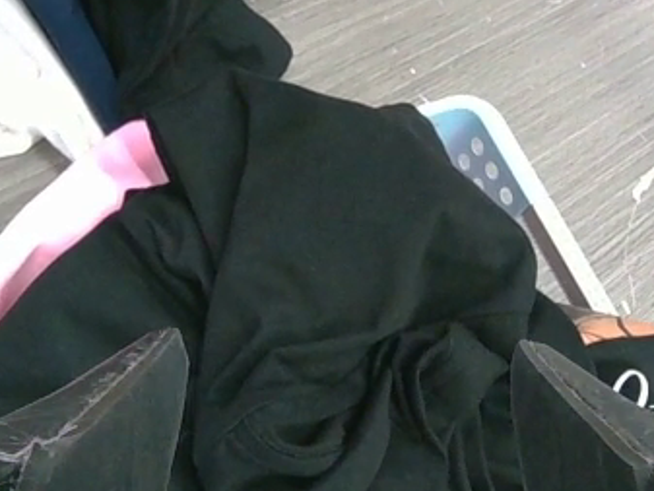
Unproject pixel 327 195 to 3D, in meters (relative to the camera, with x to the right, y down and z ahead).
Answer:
(0.000, -0.017, 0.266)

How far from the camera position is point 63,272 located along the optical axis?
286 millimetres

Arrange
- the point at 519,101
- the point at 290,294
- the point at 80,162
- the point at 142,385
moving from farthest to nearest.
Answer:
the point at 519,101 → the point at 80,162 → the point at 290,294 → the point at 142,385

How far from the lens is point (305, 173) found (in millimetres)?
269

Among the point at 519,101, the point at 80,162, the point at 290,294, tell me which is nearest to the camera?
the point at 290,294

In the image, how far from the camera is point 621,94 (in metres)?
0.51

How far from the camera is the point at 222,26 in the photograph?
42.4 centimetres

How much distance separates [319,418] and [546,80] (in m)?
0.34

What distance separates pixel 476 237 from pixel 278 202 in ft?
0.23

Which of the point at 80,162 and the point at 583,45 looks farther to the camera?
the point at 583,45

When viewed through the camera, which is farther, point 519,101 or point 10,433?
point 519,101

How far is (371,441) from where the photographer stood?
0.25 metres

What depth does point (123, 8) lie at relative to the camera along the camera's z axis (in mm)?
306

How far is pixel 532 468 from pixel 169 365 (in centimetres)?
6.8

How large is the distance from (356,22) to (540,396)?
0.40 metres

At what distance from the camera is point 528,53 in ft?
1.66

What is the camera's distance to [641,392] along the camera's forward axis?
0.27 m

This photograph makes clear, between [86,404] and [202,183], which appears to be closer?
[86,404]

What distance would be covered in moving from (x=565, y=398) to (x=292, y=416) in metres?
0.14

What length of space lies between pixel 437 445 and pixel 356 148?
11.0 cm

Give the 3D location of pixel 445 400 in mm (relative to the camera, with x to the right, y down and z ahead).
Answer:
(42, 55, 269)

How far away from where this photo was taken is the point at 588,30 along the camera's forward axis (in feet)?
1.73

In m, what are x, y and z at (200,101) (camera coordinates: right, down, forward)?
(-0.047, -0.054, 0.290)
